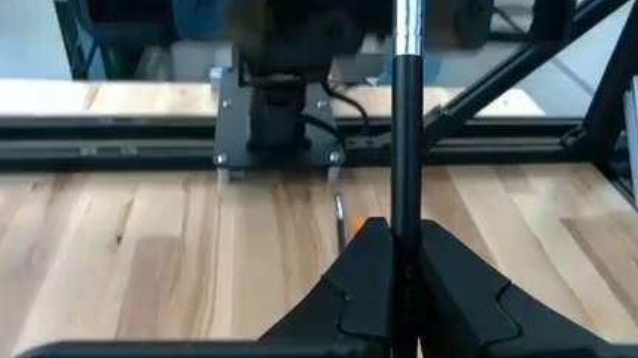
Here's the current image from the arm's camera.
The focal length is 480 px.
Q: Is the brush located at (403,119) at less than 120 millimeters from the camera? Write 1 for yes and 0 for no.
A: 1
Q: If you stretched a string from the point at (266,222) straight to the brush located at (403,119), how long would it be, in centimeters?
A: 34.5 centimeters
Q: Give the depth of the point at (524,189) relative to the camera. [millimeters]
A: 491 millimeters
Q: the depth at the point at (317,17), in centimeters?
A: 18.2 centimeters
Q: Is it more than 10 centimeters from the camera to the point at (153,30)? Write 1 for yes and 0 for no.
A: 1
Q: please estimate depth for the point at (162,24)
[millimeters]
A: 181 millimeters
